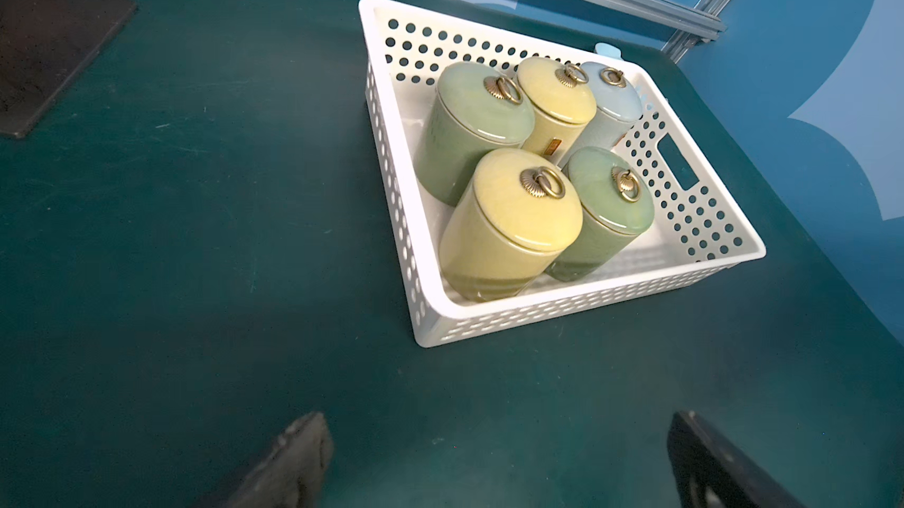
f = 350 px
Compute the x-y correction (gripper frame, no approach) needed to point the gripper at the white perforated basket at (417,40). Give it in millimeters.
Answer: 73mm to the left, 77mm up
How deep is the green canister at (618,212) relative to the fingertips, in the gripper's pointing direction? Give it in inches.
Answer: 6.4in
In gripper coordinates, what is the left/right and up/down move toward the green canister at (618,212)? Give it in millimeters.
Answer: 83mm to the right, 22mm down
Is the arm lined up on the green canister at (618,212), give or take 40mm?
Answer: no
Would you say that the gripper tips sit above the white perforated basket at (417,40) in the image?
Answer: no
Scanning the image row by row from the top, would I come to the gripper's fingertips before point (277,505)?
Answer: yes
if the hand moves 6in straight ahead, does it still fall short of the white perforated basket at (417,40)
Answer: yes
